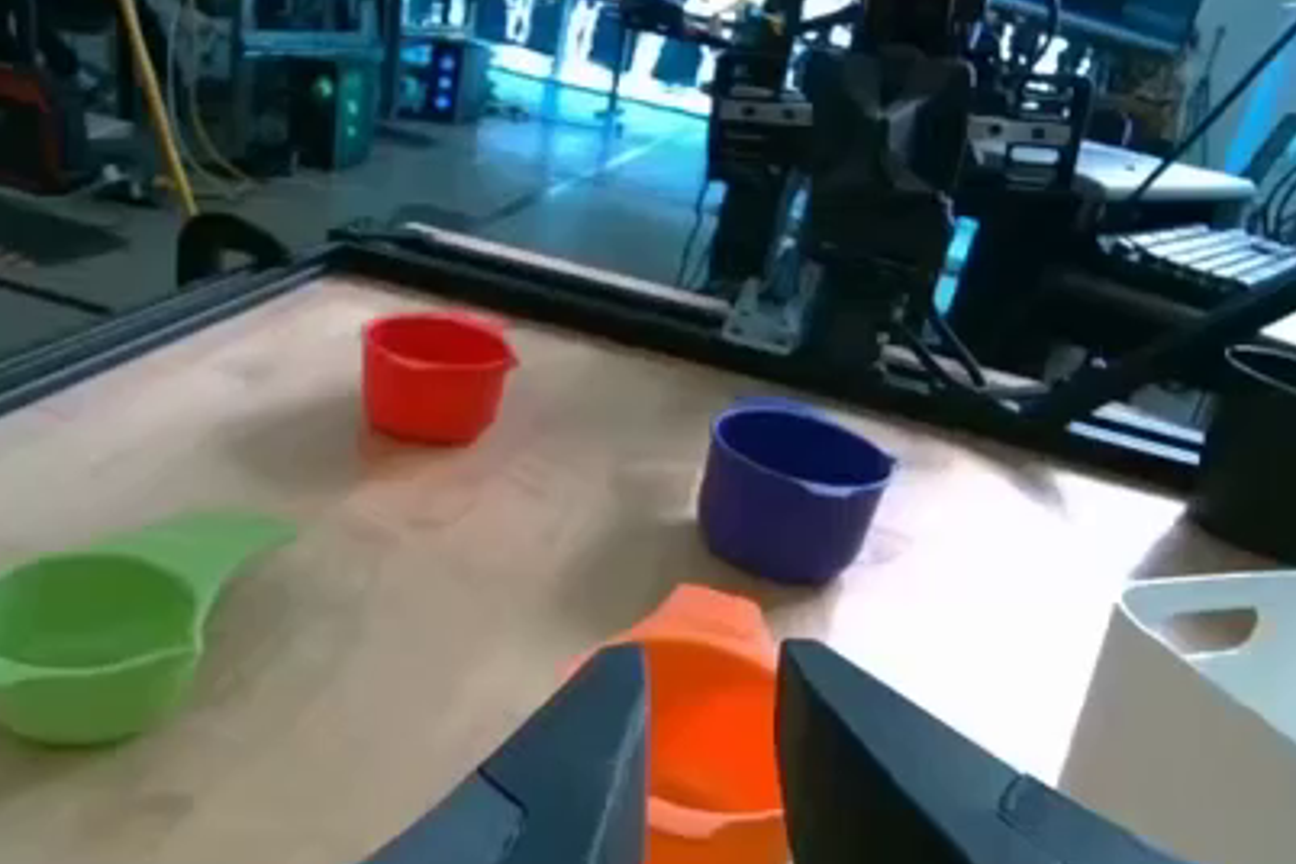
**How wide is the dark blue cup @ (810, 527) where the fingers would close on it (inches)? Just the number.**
3

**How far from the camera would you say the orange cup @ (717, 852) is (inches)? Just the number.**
10

